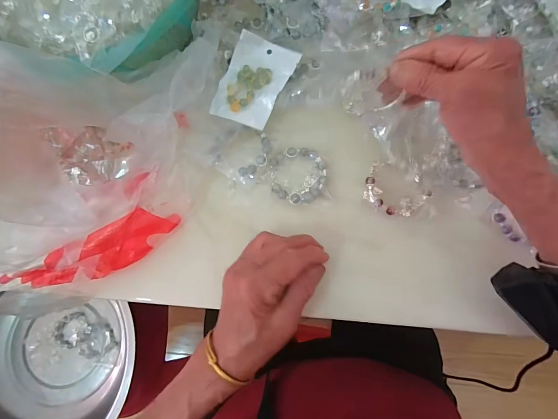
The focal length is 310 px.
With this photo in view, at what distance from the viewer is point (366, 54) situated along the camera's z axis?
31.3cm

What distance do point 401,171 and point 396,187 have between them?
17mm

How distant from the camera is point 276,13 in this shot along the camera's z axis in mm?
339

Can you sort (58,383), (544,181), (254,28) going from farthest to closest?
1. (58,383)
2. (254,28)
3. (544,181)

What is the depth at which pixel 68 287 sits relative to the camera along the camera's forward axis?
288 mm

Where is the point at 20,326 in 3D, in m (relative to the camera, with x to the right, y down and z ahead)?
(-0.505, 0.229, 0.599)

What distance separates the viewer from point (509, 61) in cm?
20.0

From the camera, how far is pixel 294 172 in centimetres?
31.6

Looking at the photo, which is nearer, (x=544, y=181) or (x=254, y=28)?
(x=544, y=181)

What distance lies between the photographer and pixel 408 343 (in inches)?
19.24

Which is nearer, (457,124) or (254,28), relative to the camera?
(457,124)

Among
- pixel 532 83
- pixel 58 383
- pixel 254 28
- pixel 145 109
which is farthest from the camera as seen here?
pixel 58 383

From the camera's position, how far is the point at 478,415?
954 mm

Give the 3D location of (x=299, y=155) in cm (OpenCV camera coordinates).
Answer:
(2.2, -5.6, 32.0)

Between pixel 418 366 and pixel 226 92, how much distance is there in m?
0.48

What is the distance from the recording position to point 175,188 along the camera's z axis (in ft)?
1.02

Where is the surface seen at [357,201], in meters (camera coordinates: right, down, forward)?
(0.079, -0.008, 0.310)

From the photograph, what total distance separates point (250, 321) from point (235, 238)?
0.331 ft

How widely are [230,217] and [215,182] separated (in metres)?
0.04

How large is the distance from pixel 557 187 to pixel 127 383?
0.57 metres

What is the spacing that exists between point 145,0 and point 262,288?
0.826 feet

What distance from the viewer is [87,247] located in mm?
253
